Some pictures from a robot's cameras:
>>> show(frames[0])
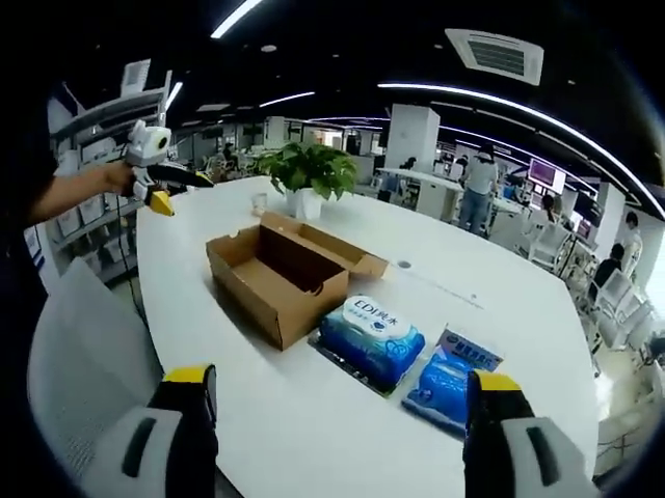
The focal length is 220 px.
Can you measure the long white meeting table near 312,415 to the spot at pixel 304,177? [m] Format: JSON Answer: {"answer_m": 0.66}
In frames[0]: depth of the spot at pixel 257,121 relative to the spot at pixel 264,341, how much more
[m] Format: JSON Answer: {"answer_m": 5.46}
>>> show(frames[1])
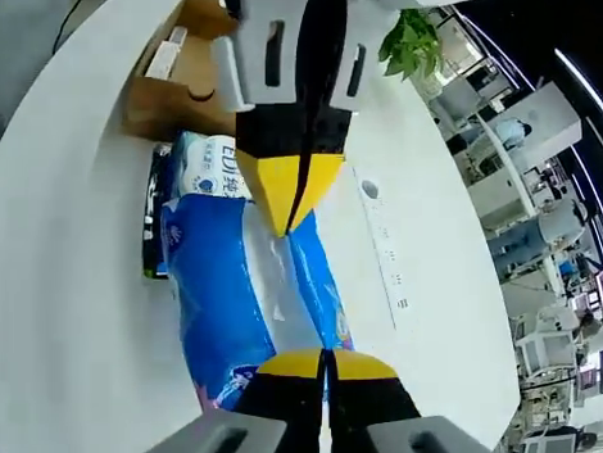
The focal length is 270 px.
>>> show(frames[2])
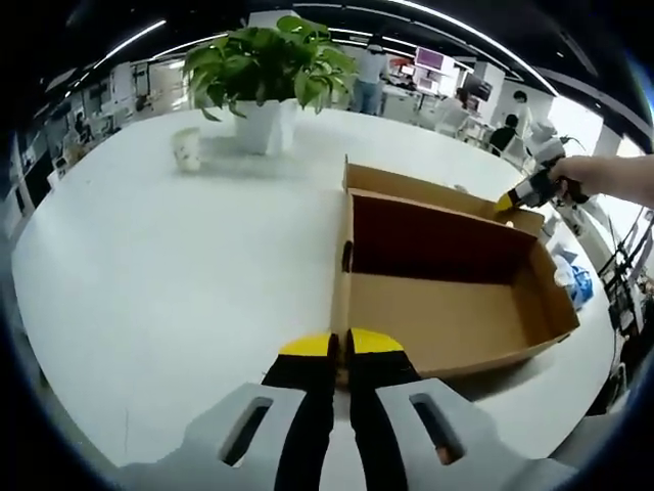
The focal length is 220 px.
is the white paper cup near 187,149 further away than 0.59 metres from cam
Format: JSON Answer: {"answer": false}
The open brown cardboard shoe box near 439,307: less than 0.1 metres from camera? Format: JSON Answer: {"answer": false}
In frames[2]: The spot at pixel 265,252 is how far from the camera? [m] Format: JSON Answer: {"answer_m": 0.25}
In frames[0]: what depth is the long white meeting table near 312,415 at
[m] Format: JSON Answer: {"answer_m": 0.24}
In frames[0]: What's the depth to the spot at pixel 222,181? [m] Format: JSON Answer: {"answer_m": 4.60}
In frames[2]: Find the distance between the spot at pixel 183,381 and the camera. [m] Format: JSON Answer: {"answer_m": 0.13}
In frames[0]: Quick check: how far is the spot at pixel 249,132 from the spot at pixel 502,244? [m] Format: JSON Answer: {"answer_m": 7.18}
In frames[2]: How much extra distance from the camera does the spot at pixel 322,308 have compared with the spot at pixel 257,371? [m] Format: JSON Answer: {"answer_m": 0.06}
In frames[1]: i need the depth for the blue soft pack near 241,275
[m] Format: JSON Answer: {"answer_m": 0.13}
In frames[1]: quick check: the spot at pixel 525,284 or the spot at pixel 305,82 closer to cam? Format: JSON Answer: {"answer": "spot at pixel 305,82"}
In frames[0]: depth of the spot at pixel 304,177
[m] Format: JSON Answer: {"answer_m": 0.67}
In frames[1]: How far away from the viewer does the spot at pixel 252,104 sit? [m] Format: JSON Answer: {"answer_m": 0.09}
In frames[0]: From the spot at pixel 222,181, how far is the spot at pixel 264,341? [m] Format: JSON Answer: {"answer_m": 5.63}
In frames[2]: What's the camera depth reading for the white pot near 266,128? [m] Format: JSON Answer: {"answer_m": 0.39}
